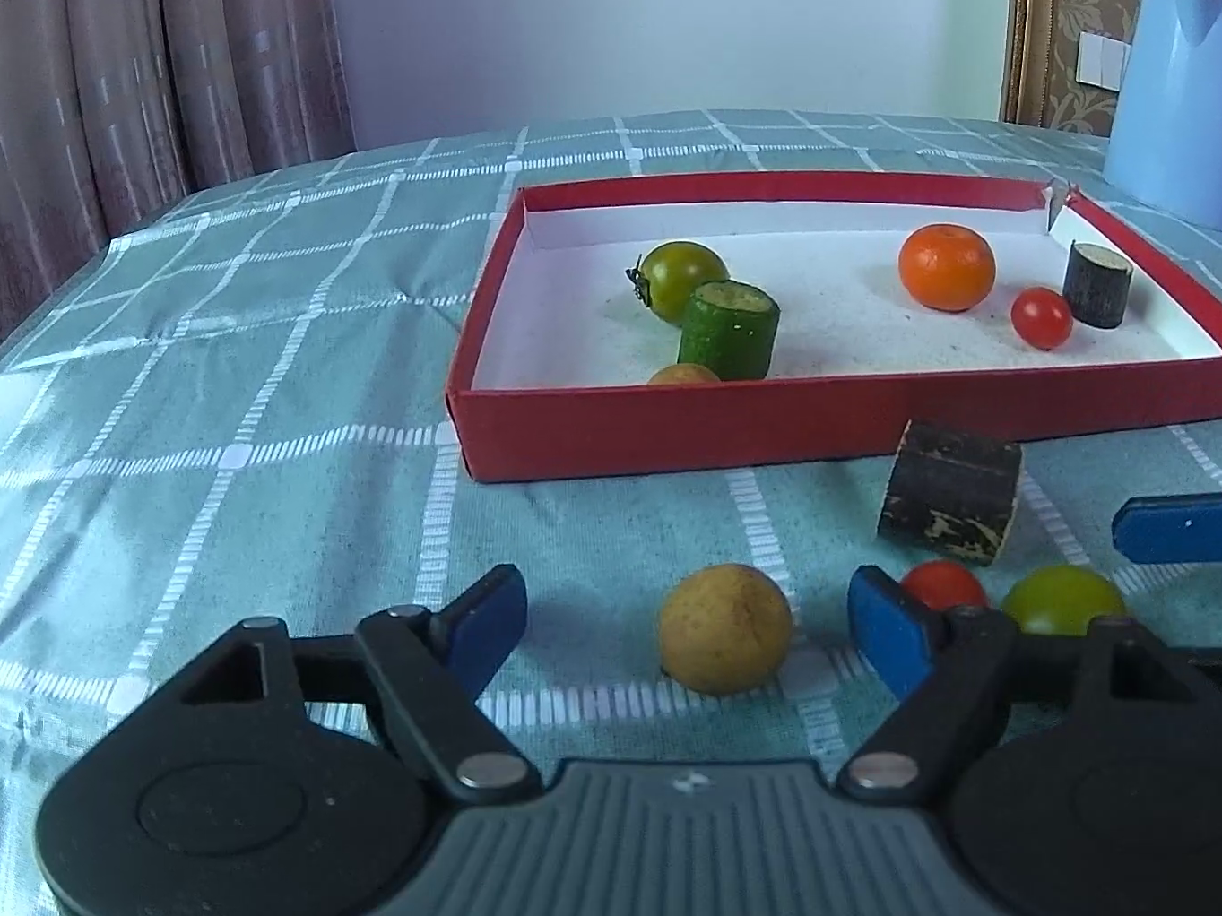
Question: To tow the blue kettle over to the yellowish fruit at (725, 624), which way should the robot drag it, left or right? Format: JSON
Answer: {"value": "left"}

Question: Pulling the blue kettle to centre it in the picture: is the leading edge its right or left side? Format: JSON
Answer: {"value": "left"}

Question: To get the blue-green checked cloth at (222, 434) more centred, should the arm rotate the camera a bit left? Format: JSON
Answer: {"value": "yes"}

Question: Measuring sideways from the blue-green checked cloth at (222, 434), which edge of the frame, left or right, could a ruler reach in the shortest distance? Format: JSON
Answer: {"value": "left"}

Question: With +z pointing forward from the camera, does the blue kettle have the lesser z coordinate compared with the red tomato at (1039, 312)? Format: JSON
Answer: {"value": "no"}

Question: Looking from the camera, where would a wedge on the yellowish fruit at (725, 624) stop it from drifting sideways into the red tomato at (1039, 312), left or right? Format: JSON
Answer: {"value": "right"}

